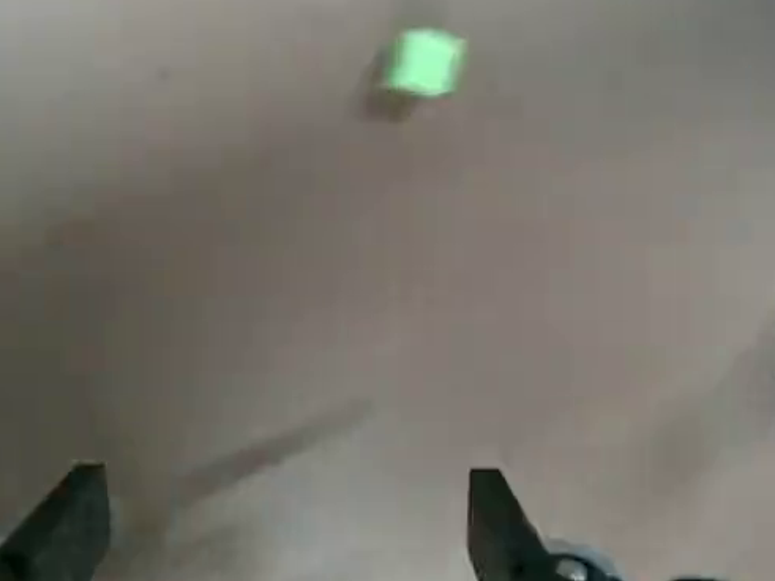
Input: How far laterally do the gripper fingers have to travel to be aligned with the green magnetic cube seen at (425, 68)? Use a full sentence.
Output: The sideways correction needed to align the end effector with the green magnetic cube seen at (425, 68) is 44 mm right.
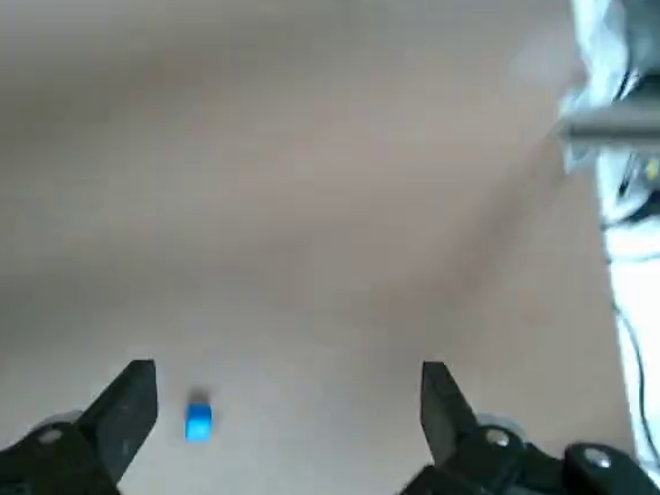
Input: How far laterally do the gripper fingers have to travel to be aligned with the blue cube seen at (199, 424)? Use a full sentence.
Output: The sideways correction needed to align the end effector with the blue cube seen at (199, 424) is 95 mm left.
